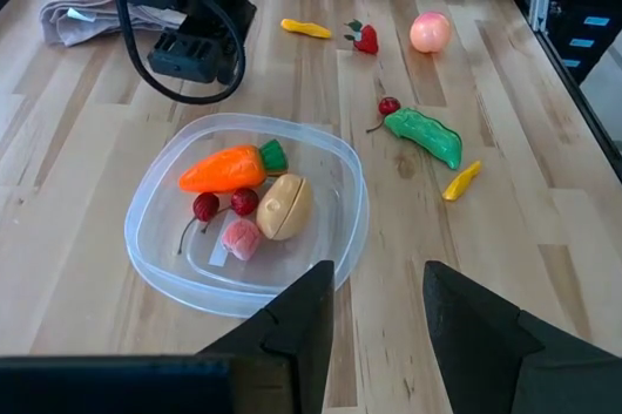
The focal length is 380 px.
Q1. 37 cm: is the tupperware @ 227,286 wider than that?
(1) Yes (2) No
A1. (2) No

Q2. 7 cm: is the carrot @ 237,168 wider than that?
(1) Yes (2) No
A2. (2) No

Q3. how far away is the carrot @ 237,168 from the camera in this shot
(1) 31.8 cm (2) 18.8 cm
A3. (1) 31.8 cm

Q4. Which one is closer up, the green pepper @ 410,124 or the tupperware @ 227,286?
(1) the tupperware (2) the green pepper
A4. (1) the tupperware

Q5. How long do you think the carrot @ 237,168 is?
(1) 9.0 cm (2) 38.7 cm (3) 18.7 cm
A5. (1) 9.0 cm

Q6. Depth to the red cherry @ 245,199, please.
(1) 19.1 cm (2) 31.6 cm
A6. (2) 31.6 cm

